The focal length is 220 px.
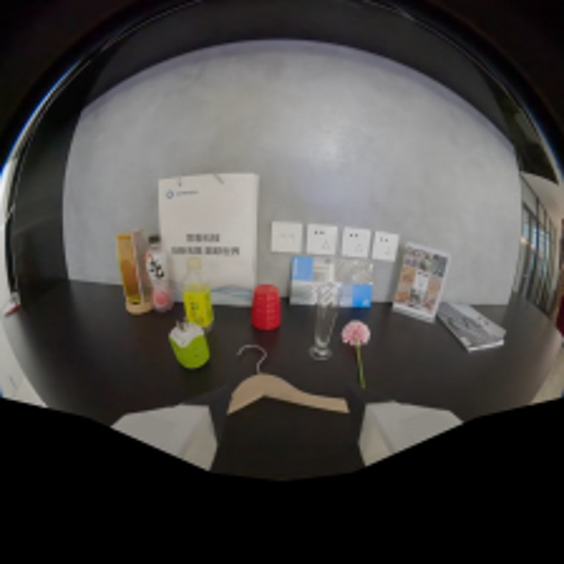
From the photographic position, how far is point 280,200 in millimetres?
581

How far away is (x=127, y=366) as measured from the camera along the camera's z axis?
0.331 m

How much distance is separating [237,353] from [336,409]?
217mm

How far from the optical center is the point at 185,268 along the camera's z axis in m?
0.559

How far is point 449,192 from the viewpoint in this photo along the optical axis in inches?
21.19

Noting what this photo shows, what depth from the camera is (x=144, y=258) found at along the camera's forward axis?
1.692 ft

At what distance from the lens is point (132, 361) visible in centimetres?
34.8

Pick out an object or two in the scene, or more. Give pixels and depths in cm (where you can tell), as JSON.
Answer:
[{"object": "magazine", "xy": [472, 326]}, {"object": "pink flower", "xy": [358, 336], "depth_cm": 45.9}, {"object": "white paper bag", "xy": [210, 225], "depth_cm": 51.2}, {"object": "clear tall glass", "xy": [326, 323]}, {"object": "yellow bottle", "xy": [197, 303], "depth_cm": 43.7}, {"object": "red spool", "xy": [265, 305], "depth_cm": 48.6}]

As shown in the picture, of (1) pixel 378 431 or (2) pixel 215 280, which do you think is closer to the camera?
(1) pixel 378 431

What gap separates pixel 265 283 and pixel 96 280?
73.5 cm

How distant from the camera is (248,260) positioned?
554mm

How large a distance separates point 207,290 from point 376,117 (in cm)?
68.8

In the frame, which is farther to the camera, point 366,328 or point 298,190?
point 298,190

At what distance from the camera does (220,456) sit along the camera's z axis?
0.208 metres

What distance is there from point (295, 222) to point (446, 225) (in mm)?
532

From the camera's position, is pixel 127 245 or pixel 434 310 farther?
pixel 434 310

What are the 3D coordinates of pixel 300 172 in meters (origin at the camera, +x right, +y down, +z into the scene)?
(0.052, -0.307, 0.552)

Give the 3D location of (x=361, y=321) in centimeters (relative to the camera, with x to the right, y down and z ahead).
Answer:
(21.3, 10.1, 56.2)
